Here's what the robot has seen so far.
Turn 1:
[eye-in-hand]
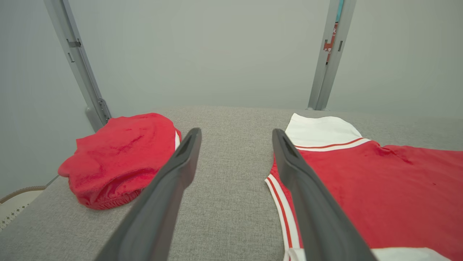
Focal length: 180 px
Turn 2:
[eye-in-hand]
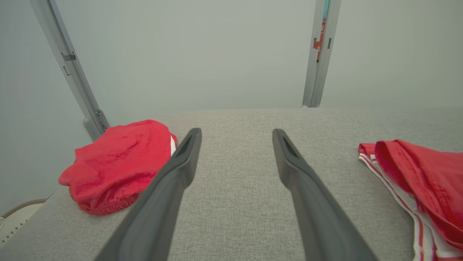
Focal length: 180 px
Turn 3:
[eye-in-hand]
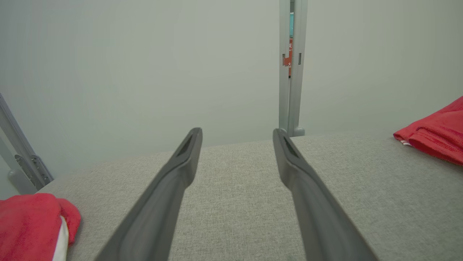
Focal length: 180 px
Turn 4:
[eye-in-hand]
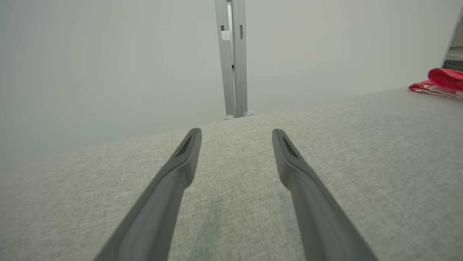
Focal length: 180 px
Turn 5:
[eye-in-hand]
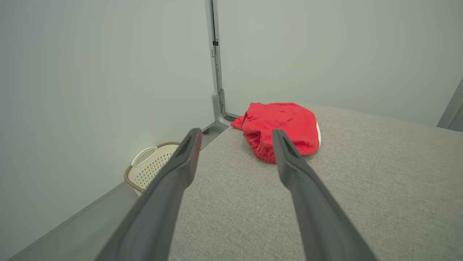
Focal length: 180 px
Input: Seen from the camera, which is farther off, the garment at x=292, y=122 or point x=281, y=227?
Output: garment at x=292, y=122
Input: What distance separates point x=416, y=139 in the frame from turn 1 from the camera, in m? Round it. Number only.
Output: 0.32
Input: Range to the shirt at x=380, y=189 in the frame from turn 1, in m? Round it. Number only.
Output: 0.22
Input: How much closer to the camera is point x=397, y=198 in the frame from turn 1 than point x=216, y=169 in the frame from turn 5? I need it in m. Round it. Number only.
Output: 0.10
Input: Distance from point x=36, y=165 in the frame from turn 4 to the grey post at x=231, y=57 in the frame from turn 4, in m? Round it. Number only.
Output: 0.47
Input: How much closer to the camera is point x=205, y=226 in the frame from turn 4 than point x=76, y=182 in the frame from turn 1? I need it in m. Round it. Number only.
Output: 0.08
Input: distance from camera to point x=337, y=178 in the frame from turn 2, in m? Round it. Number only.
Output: 0.24
